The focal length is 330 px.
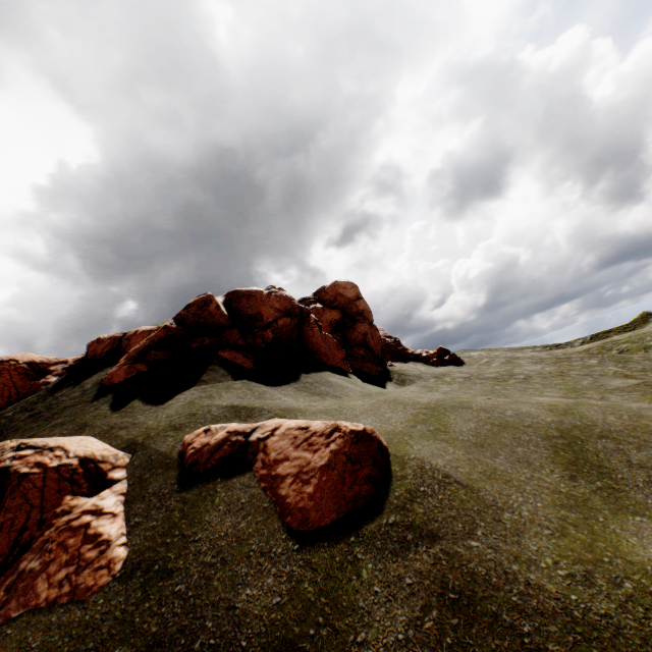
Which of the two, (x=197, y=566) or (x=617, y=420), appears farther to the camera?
(x=617, y=420)

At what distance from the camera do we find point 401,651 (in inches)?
148

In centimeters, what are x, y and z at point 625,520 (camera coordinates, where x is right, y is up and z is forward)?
(532, -345, 580)

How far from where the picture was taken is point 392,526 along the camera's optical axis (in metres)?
5.21

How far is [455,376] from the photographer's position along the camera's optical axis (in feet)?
69.1

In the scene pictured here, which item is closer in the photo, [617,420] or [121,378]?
[617,420]

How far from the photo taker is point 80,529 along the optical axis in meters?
6.39

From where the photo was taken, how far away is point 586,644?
3727 millimetres

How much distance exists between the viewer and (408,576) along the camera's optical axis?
451 cm

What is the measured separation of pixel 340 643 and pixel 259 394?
802 centimetres

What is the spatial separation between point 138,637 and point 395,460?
4806 mm

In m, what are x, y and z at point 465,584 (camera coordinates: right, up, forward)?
(1.84, -3.42, 4.32)

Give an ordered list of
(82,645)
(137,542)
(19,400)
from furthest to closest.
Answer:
1. (19,400)
2. (137,542)
3. (82,645)

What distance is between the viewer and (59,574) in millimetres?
5770

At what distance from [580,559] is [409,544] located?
246 cm

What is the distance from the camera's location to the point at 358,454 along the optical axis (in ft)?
20.9

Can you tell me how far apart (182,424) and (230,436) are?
2379 millimetres

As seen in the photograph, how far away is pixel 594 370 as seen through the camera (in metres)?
20.5

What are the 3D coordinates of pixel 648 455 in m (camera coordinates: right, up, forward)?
(7.72, -3.11, 7.81)

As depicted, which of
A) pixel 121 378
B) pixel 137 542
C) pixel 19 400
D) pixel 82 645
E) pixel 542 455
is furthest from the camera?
pixel 19 400

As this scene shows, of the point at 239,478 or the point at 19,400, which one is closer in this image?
the point at 239,478

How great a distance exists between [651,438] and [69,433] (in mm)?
16873

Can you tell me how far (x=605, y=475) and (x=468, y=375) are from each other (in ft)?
47.1
